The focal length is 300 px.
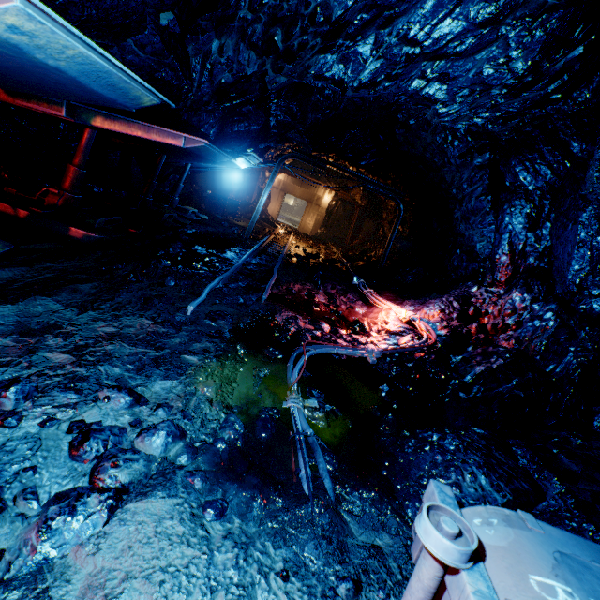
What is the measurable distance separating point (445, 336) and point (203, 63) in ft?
17.5

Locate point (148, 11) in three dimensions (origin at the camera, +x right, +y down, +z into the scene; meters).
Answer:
(-1.30, -2.47, 2.57)

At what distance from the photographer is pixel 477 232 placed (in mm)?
7180

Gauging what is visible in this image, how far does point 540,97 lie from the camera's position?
2963 mm

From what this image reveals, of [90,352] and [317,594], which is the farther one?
[90,352]

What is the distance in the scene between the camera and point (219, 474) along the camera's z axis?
208cm

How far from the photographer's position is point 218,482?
201 centimetres

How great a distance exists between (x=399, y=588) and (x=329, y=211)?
22.6 meters

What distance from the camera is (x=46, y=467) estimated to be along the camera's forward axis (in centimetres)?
172

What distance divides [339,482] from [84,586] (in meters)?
1.69

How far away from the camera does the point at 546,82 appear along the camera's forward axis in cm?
282

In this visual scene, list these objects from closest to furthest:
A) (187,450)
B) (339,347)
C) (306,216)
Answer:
(187,450) → (339,347) → (306,216)

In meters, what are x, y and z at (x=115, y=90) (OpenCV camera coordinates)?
(-1.57, -1.78, 2.55)

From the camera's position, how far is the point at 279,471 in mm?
2363

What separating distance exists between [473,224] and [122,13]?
7383 mm

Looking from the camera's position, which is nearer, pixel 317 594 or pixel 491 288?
pixel 317 594

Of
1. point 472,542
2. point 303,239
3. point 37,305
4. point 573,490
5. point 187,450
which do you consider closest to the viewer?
point 472,542

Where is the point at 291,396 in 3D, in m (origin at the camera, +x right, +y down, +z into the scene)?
(-0.10, 1.03, 3.23)

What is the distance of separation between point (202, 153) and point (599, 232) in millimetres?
5731

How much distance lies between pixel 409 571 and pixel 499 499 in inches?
41.3

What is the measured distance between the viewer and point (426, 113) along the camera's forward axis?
3.62m

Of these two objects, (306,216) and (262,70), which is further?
(306,216)

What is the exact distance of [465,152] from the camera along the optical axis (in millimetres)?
6434
